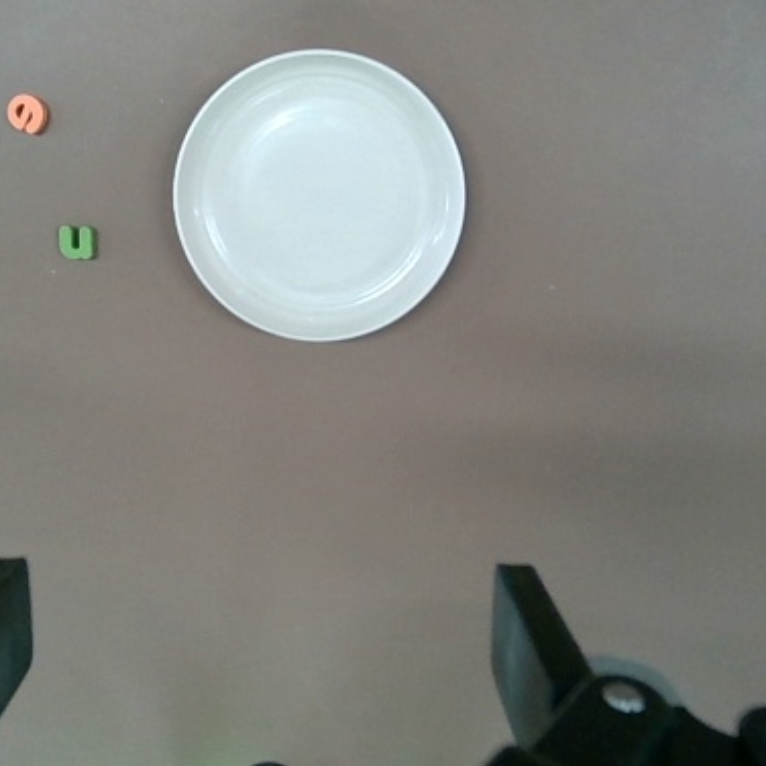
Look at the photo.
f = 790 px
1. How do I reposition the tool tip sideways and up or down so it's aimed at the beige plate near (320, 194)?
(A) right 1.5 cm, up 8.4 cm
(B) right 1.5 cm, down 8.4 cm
A
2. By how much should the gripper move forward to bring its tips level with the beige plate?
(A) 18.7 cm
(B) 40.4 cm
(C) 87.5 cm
B
